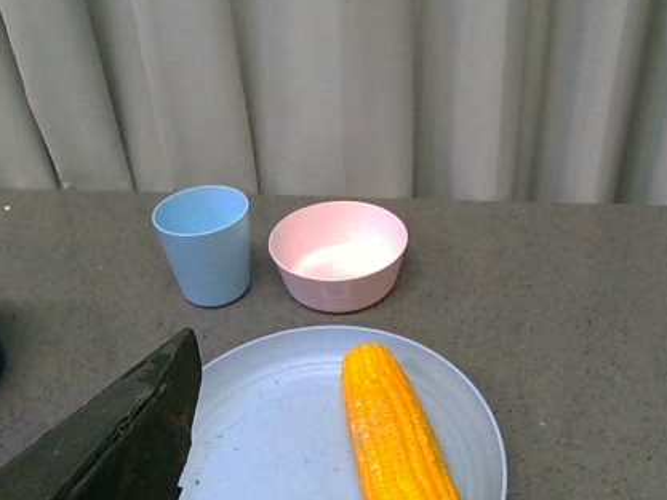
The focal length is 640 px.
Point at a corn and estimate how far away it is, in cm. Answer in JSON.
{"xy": [413, 499], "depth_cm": 33.1}
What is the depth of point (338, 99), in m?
0.638
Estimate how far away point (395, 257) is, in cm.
52.5
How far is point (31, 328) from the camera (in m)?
0.523
